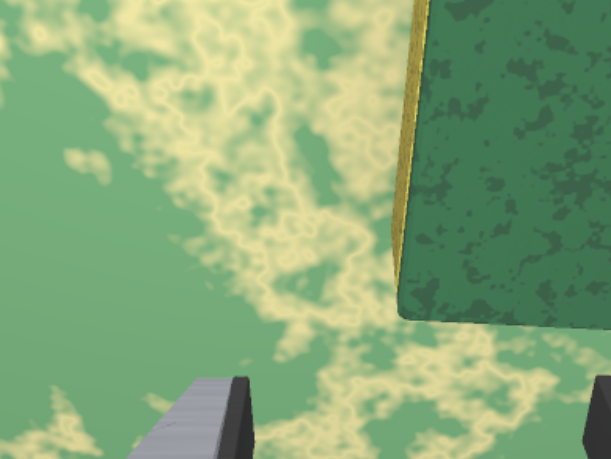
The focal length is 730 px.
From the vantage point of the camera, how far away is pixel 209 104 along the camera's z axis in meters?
0.168

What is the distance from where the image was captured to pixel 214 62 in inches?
6.41

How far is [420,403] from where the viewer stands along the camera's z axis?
0.214 m

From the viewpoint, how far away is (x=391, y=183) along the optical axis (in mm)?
176

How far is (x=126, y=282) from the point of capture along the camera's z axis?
197 mm

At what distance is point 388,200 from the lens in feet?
0.587

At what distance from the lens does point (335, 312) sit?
0.650 feet

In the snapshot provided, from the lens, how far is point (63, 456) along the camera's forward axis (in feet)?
0.765
